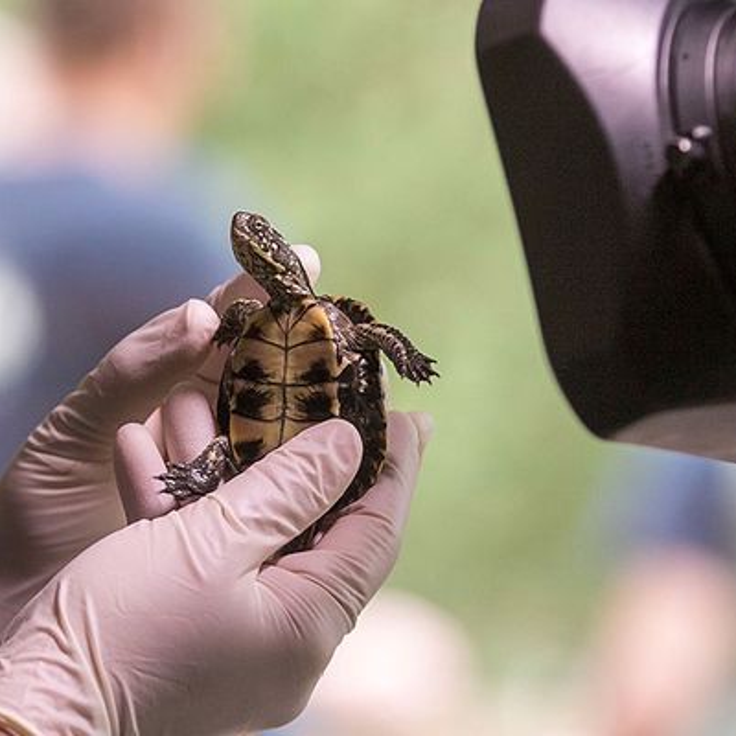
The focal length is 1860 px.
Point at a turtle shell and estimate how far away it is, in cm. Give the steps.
Location: (302, 387)
Edge pixels: (247, 321), (376, 479)
Span in the image = √((376 − 247)² + (479 − 321)²) = 204 px
True span ≈ 6.3 cm
Depth = focal length × true span / span in the image = 1860 × 6.3 / 204 = 57.4 cm
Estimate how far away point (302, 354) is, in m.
0.568
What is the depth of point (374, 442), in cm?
58.7
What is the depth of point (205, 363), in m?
0.606
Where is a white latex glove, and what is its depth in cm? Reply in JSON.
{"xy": [52, 497], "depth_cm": 63.4}
